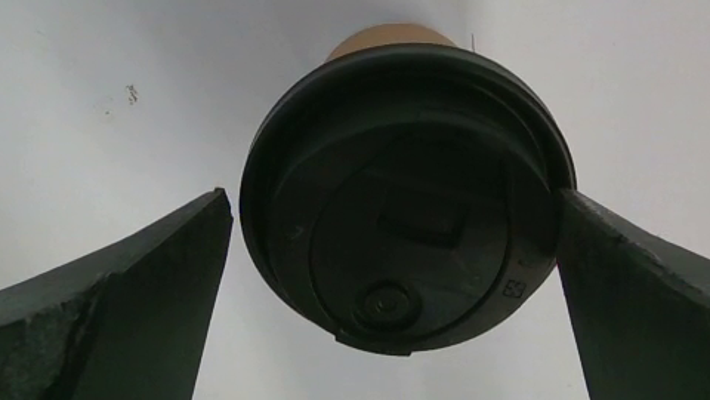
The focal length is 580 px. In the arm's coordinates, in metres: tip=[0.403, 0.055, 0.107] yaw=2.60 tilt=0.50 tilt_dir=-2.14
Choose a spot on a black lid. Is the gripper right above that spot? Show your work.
Black lid: at (406, 205)
Where the gripper would land: (388, 203)
Offset right in the picture ~ 0.004 m
Offset up in the picture ~ 0.008 m
Picture right, in the arm's axes = (cos(yaw), sin(yaw)) = (cos(2.60), sin(2.60)) = (-0.857, 0.516)
Picture up, in the arm's axes = (-sin(yaw), cos(yaw)) = (-0.516, -0.857)
Move = offset right * picture right + offset up * picture up = 0.004 * (-0.857, 0.516) + 0.008 * (-0.516, -0.857) = (-0.008, -0.005) m
Goal = tip + move = (0.403, 0.055) + (-0.008, -0.005) = (0.395, 0.050) m
Length of the move = sqrt((-0.008)**2 + (-0.005)**2) = 0.009 m
Lined up (within 0.02 m)? 0.009 < 0.02, so yes
